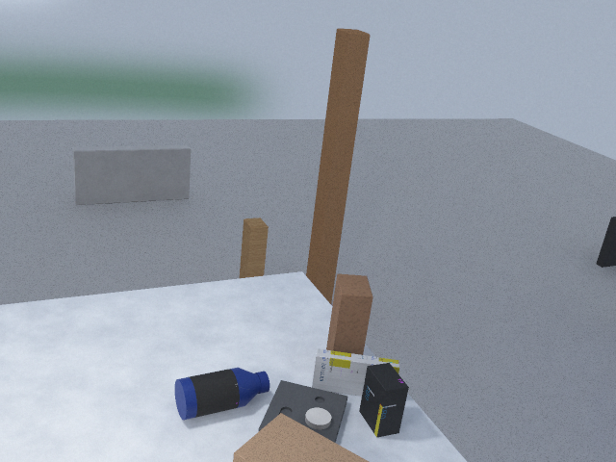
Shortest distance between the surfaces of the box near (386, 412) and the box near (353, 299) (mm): 75 mm
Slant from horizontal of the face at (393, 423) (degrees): 90 degrees
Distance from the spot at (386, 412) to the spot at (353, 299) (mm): 170 mm
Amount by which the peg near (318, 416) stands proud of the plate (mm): 8 mm
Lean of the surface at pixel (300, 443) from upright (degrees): 90 degrees
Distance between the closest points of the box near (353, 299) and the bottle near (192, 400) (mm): 118 mm
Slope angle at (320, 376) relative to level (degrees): 90 degrees
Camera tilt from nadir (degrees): 66 degrees
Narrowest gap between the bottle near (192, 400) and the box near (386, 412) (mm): 133 mm
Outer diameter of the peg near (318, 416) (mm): 36 mm
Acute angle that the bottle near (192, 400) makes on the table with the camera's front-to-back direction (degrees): 61 degrees
